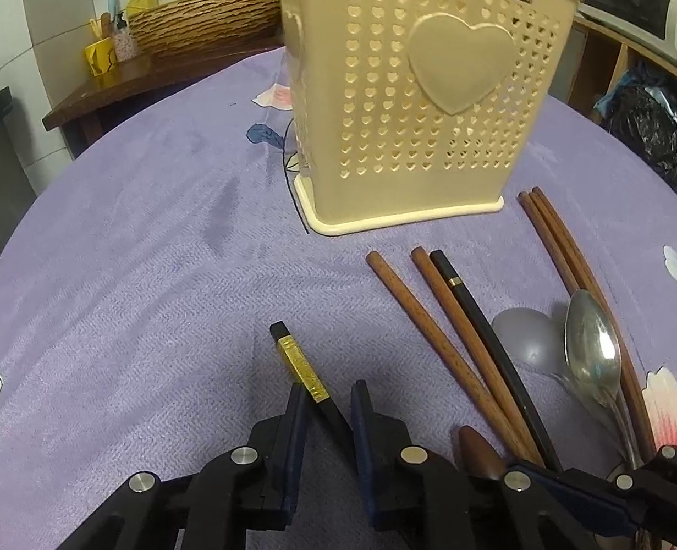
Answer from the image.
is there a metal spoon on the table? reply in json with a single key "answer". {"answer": "yes"}
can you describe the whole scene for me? a table covered in a purple cloth holds brown and black chopsticks, some spoons and a cream plastic holder with a heart on its side. black gripper fingers reach in from the bottom, around a black stick with a gold band. in the background there's a wooden surface with a woven basket and a yellow cup, and a black plastic bag off to the right.
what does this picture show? a black two-fingered gripper is over a purple cloth-covered table with chopsticks, spoons and a cream perforated holder on it.
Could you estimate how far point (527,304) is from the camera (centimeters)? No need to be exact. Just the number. 16
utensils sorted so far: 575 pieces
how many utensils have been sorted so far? 575 pieces have been sorted so far.
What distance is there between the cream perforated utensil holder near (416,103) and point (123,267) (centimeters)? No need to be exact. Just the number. 17
